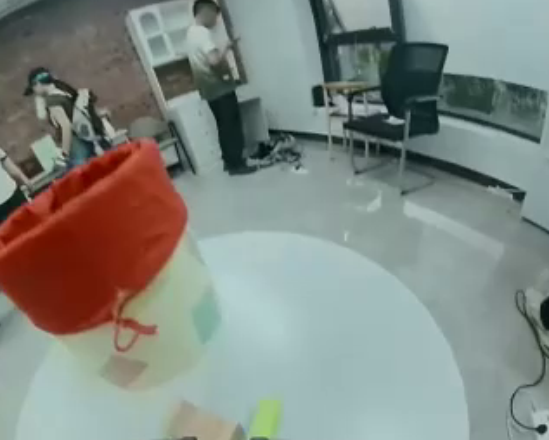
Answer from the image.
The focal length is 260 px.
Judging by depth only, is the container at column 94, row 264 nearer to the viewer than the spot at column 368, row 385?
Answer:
yep
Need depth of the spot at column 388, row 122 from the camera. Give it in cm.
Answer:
Roughly 178.5 centimeters from the viewpoint.
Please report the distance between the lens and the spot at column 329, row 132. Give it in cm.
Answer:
Somewhere near 236.9 centimeters.
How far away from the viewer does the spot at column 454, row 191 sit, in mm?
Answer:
Looks like 1786 millimeters.
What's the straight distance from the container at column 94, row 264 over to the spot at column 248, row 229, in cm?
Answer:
Just about 153.2 centimeters.
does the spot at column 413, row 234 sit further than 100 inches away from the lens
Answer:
nope
